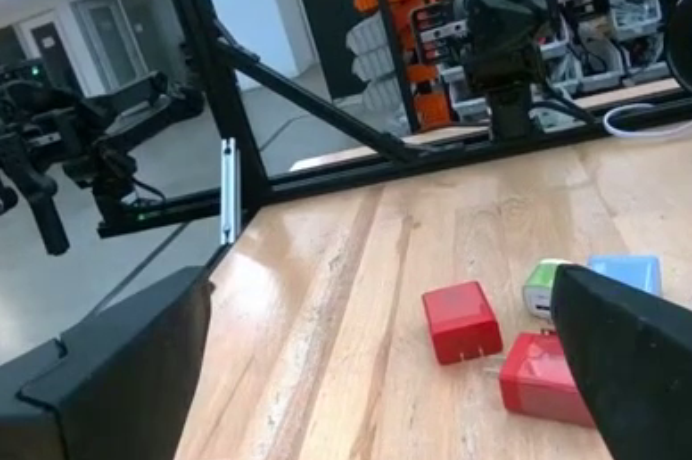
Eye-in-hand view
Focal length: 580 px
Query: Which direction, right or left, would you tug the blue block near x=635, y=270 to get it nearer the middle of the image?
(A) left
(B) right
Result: (A) left
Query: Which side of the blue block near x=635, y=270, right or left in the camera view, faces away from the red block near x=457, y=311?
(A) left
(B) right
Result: (B) right
